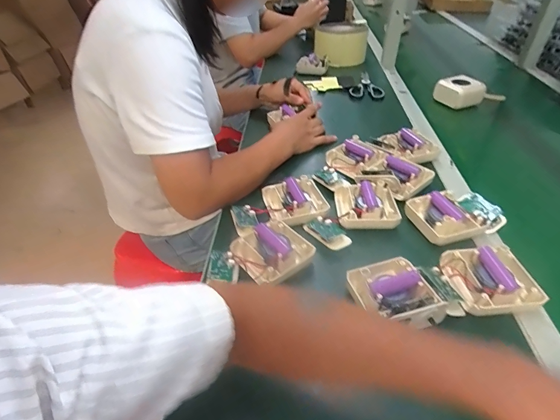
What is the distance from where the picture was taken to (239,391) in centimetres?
35.5

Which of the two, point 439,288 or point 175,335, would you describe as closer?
point 175,335

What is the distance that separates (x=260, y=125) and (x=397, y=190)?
1.622 ft

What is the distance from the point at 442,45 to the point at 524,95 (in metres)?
0.558

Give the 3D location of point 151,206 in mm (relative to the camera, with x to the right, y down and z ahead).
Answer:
(-273, -9, 715)

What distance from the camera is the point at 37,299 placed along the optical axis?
0.185m

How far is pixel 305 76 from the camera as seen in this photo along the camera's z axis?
3.800 feet

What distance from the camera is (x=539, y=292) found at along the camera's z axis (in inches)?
16.29

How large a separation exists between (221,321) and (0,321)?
0.459ft

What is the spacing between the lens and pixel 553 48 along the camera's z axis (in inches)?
45.44

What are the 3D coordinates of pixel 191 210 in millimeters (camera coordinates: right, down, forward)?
(-150, 0, 570)

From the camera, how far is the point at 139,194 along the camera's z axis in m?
0.689

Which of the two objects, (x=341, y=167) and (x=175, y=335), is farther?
(x=341, y=167)

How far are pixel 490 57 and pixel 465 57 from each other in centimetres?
10.2

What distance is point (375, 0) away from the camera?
2.415 meters

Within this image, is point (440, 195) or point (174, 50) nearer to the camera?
point (174, 50)

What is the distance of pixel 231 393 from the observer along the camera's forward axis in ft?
1.160

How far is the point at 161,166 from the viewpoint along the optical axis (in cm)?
52.5

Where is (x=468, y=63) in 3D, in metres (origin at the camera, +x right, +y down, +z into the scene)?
(0.848, -0.663, 1.558)

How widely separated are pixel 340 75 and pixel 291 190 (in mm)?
728

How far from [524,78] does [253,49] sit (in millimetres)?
1029

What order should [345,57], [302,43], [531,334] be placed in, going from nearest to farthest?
1. [531,334]
2. [345,57]
3. [302,43]

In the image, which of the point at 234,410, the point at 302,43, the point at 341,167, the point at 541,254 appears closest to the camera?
the point at 234,410
